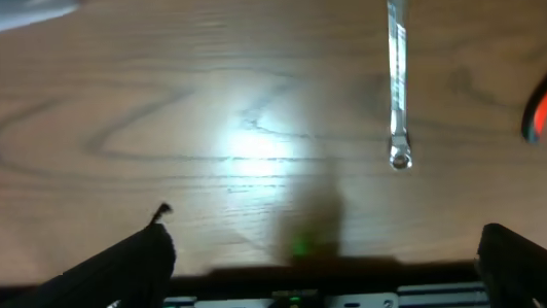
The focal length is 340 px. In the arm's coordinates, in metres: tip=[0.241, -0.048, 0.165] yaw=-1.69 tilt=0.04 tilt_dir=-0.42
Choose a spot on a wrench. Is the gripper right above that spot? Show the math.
Wrench: at (397, 60)
Where the gripper would land: (321, 86)
Offset right in the picture ~ 0.056 m
Offset up in the picture ~ 0.023 m
Picture right, in the arm's axes = (cos(yaw), sin(yaw)) = (cos(-1.69), sin(-1.69)) = (-0.119, -0.993)
Picture up, in the arm's axes = (-sin(yaw), cos(yaw)) = (0.993, -0.119)
Move = offset right * picture right + offset up * picture up = 0.056 * (-0.119, -0.993) + 0.023 * (0.993, -0.119) = (0.016, -0.058) m
Target = tip + move = (0.241, -0.048) + (0.016, -0.058) = (0.257, -0.106) m
Length of the move = sqrt(0.016**2 + (-0.058)**2) = 0.060 m
Lined up (within 0.02 m)? 0.060 >= 0.02, so no
